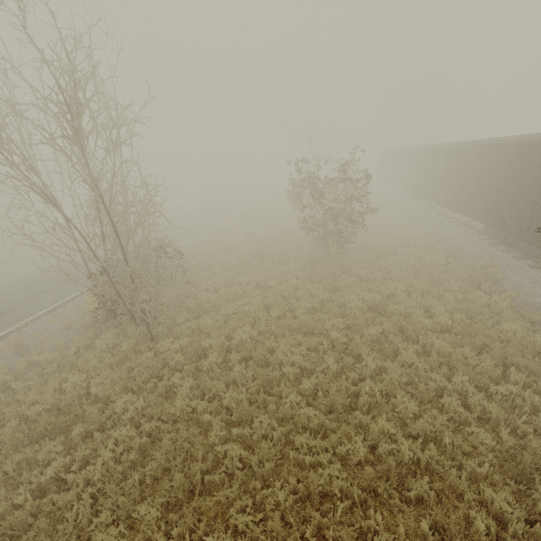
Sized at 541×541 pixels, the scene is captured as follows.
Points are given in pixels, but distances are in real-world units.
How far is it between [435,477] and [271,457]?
3.07m

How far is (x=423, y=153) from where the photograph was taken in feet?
71.6

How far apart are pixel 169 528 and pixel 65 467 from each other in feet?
9.29

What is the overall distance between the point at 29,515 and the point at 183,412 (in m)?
2.97

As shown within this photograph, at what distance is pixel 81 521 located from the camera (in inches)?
184

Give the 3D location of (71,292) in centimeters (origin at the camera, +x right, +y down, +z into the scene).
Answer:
(-1031, 116, 1401)

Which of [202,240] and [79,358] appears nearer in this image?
[79,358]

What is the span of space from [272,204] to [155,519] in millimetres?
32534

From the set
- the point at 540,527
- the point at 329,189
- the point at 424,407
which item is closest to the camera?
the point at 540,527

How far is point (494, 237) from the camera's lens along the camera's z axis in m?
13.6

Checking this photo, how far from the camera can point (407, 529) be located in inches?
173

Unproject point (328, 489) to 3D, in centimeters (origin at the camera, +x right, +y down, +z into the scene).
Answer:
(104, 395, 487)

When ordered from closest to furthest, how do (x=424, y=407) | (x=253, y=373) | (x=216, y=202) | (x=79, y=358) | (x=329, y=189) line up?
(x=424, y=407), (x=253, y=373), (x=79, y=358), (x=329, y=189), (x=216, y=202)

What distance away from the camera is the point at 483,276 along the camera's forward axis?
428 inches

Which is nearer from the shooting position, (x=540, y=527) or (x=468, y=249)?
(x=540, y=527)

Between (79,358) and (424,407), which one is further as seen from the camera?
(79,358)

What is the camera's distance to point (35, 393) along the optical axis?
24.6ft

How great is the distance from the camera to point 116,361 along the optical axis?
29.5 ft

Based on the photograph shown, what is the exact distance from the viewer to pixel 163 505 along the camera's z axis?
488cm

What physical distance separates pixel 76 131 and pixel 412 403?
1025cm
